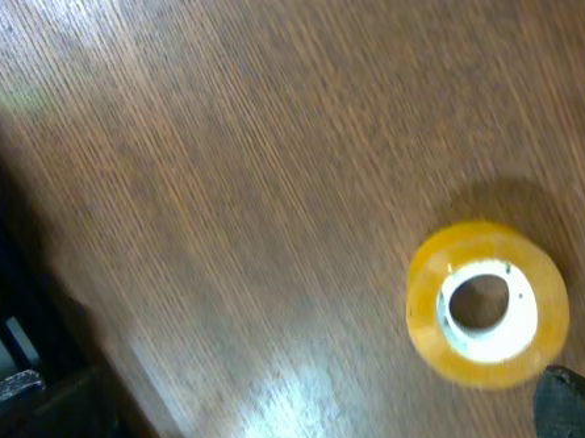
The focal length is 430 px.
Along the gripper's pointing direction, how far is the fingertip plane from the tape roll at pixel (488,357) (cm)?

4.6

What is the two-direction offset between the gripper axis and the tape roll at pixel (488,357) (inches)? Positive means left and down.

(-2.3, 1.2)

